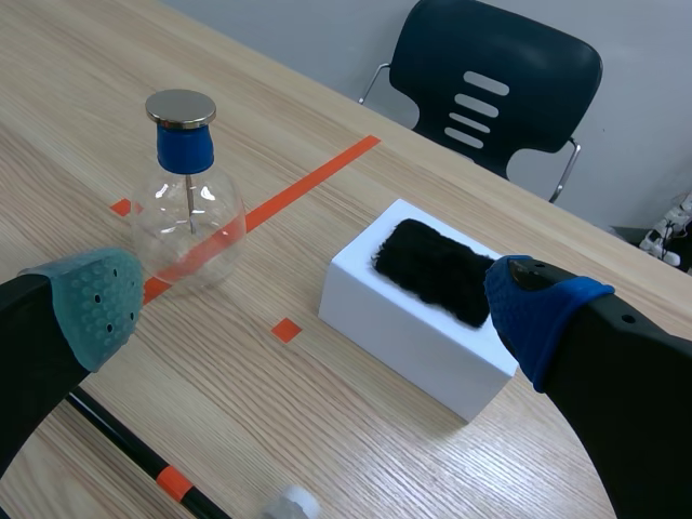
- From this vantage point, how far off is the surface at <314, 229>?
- 0.460 m
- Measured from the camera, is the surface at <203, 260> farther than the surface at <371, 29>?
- no
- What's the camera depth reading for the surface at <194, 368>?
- 0.331 m
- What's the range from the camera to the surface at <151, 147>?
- 0.500 m
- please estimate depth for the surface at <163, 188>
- 0.320 m
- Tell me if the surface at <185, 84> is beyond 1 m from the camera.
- no
